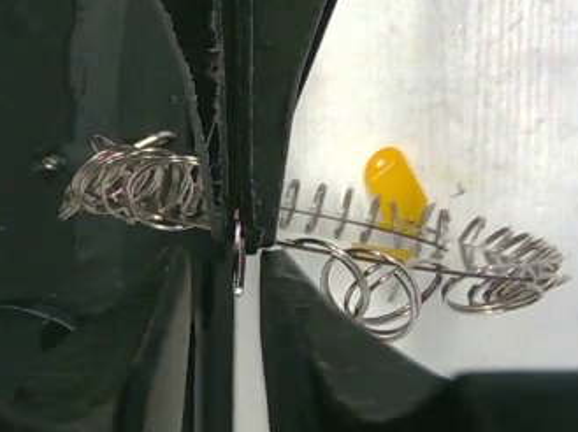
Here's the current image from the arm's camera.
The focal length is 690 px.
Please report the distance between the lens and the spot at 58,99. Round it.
36 cm from the camera.
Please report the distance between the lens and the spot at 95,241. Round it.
36 cm from the camera.
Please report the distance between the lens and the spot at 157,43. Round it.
35 cm from the camera.
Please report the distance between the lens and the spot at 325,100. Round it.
34 cm from the camera.
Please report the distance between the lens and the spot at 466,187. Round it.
33 cm from the camera.
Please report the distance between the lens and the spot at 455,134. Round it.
33 cm from the camera.
